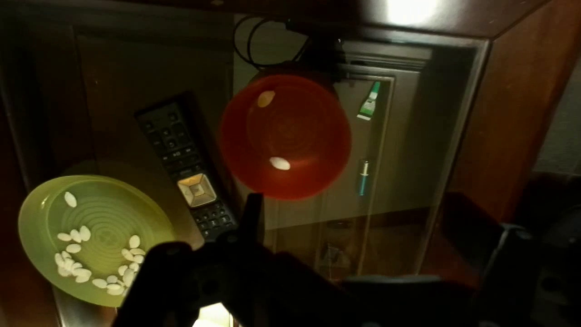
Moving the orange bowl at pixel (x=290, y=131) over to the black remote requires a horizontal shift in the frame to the left.
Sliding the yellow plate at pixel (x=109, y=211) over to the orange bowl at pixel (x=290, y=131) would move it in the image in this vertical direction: up.
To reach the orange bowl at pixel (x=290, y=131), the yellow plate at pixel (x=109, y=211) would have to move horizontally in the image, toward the right.
